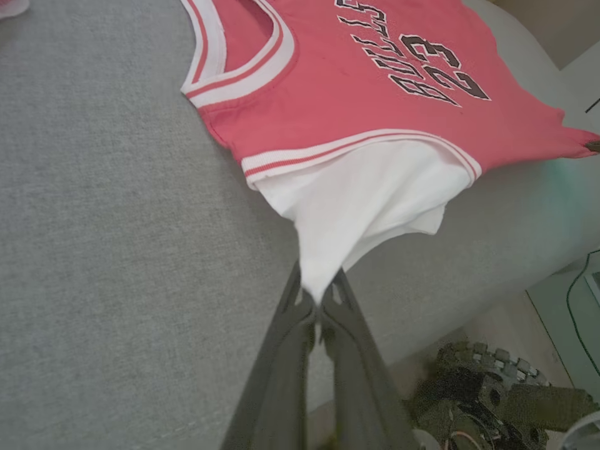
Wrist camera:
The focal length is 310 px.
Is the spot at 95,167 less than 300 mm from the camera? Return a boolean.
true
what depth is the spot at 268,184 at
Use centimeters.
~16.5 cm
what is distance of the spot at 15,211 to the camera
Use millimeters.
~147 mm
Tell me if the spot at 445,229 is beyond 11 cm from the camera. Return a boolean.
true
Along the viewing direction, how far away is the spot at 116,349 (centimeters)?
~14.9 cm
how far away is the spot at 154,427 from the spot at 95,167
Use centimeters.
~13.6 cm
